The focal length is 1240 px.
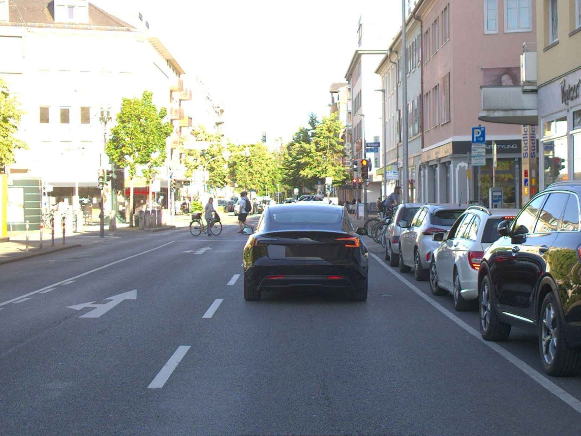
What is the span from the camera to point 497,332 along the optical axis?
43.6ft

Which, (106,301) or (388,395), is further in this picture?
(106,301)

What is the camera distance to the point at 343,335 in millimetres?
14141

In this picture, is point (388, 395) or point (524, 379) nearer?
point (388, 395)

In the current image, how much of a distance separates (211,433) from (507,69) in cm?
4550

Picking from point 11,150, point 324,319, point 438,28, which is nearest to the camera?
point 324,319

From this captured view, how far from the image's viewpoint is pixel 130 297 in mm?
19570

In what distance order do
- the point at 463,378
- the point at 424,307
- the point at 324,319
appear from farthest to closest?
1. the point at 424,307
2. the point at 324,319
3. the point at 463,378

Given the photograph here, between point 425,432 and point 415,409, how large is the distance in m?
0.95

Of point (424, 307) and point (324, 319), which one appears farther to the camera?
point (424, 307)

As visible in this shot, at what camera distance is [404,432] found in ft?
26.9

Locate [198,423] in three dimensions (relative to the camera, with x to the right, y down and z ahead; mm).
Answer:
(-631, 1396, 8511)

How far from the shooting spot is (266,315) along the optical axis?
1646cm

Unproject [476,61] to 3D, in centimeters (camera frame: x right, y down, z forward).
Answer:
(789, -656, 5252)

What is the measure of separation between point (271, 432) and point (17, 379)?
3289 mm

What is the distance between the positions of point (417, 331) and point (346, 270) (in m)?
2.94

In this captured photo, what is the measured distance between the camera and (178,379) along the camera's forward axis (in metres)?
10.6

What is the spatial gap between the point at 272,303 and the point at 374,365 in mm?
6847

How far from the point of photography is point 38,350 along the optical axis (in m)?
12.9

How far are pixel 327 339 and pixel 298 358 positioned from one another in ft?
5.59

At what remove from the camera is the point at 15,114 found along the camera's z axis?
4673 cm

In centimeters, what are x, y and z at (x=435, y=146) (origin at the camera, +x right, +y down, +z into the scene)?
(754, -369, 6451)

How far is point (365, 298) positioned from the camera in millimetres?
18049
